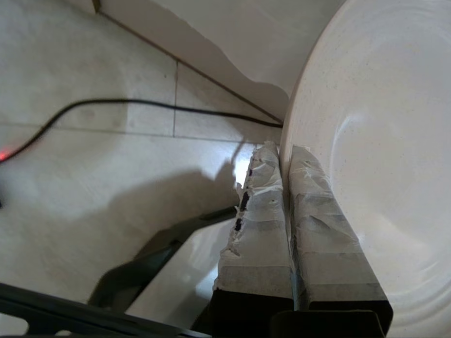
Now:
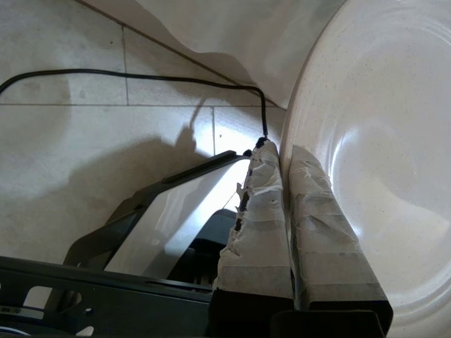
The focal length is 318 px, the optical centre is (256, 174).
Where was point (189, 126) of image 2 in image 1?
[230, 161]
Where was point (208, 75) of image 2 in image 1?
[254, 112]
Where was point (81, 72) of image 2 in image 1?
[133, 102]
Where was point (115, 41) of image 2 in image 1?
[168, 75]
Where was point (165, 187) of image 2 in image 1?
[203, 224]
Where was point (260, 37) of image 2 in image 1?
hidden
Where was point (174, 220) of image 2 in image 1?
[208, 259]
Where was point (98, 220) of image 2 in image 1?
[131, 248]
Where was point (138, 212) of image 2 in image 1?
[173, 247]
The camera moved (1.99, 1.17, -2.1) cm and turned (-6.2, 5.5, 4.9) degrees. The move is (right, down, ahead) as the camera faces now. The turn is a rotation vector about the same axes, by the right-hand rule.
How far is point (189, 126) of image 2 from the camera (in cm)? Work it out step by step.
Match in image 1: (230, 161)
Lens distortion: small
Without the rotation = (230, 161) rotated by (6.2, -5.5, -4.9) degrees = (196, 130)
Disparity in x = 196 - 189 = 7 px, too small to triangulate
Depth by eye ≈ 70.5 cm
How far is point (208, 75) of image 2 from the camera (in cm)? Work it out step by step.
Match in image 1: (254, 112)
Lens distortion: small
Without the rotation = (254, 112) rotated by (6.2, -5.5, -4.9) degrees = (216, 77)
Disparity in x = 216 - 208 = 8 px, too small to triangulate
Depth by eye ≈ 70.5 cm
